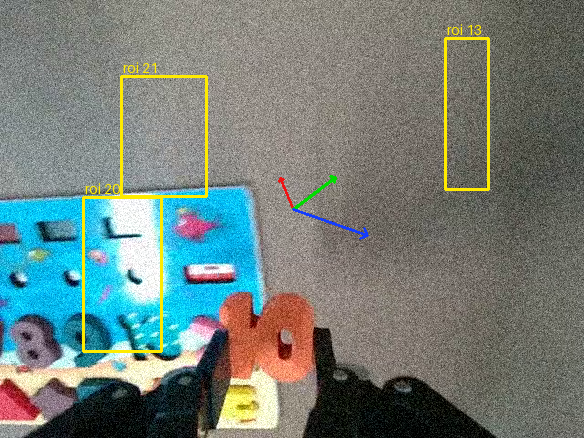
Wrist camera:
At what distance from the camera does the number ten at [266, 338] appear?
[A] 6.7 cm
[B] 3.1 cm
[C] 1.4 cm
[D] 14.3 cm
[D] 14.3 cm
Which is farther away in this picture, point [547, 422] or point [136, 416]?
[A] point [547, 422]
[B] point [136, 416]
[A] point [547, 422]
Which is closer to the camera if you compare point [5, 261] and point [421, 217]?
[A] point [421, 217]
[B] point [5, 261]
[A] point [421, 217]
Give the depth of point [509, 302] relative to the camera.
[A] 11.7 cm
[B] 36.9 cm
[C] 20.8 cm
[C] 20.8 cm
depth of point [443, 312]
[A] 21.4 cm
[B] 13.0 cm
[A] 21.4 cm
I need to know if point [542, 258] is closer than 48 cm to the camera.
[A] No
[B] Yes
[B] Yes
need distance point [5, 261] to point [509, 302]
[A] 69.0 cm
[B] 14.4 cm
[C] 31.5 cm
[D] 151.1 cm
[C] 31.5 cm
